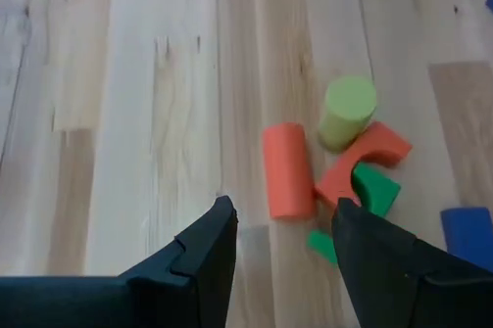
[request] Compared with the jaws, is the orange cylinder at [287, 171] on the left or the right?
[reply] right
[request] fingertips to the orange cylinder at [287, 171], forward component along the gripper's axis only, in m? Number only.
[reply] 0.090
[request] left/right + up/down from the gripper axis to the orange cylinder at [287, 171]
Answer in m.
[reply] right: 0.011 and down: 0.021
